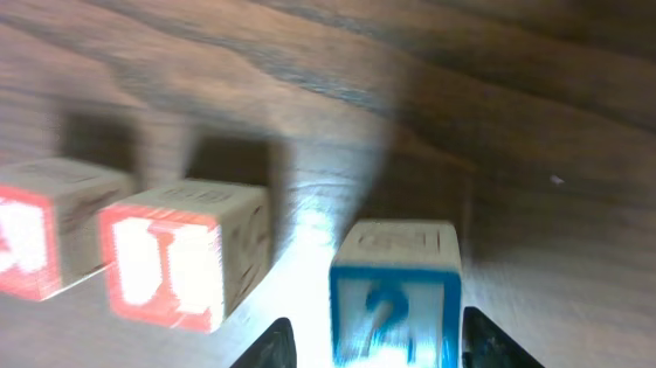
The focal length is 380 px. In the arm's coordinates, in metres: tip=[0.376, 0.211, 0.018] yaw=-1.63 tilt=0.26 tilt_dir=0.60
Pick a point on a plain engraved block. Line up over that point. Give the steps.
Plain engraved block: at (56, 191)
Spot straight below the gripper: (367, 347)
Error right in the picture ~ -0.080 m
Error up in the picture ~ 0.037 m
Picture right, in the arm's axes = (cos(yaw), sin(yaw)) = (cos(-1.63), sin(-1.63)) = (-0.059, -0.998)
Picture up, in the arm's axes = (-sin(yaw), cos(yaw)) = (0.998, -0.059)
Move = error right * picture right + error up * picture up = -0.080 * (-0.059, -0.998) + 0.037 * (0.998, -0.059) = (0.042, 0.078) m
Goal = tip + move = (0.376, 0.211) + (0.042, 0.078) = (0.418, 0.289) m
Distance to move = sqrt(0.042**2 + 0.078**2) = 0.089 m
Lined up before the move (within 0.02 m)? 0.089 >= 0.02, so no
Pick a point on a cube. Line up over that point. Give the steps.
Cube: at (186, 233)
Spot straight below the gripper: (367, 347)
Error right in the picture ~ -0.041 m
Error up in the picture ~ 0.030 m
Picture right, in the arm's axes = (cos(yaw), sin(yaw)) = (cos(-1.63), sin(-1.63)) = (-0.059, -0.998)
Picture up, in the arm's axes = (-sin(yaw), cos(yaw)) = (0.998, -0.059)
Move = error right * picture right + error up * picture up = -0.041 * (-0.059, -0.998) + 0.030 * (0.998, -0.059) = (0.032, 0.039) m
Goal = tip + move = (0.376, 0.211) + (0.032, 0.039) = (0.408, 0.250) m
Distance to move = sqrt(0.032**2 + 0.039**2) = 0.050 m
Lined up before the move (within 0.02 m)? 0.050 >= 0.02, so no
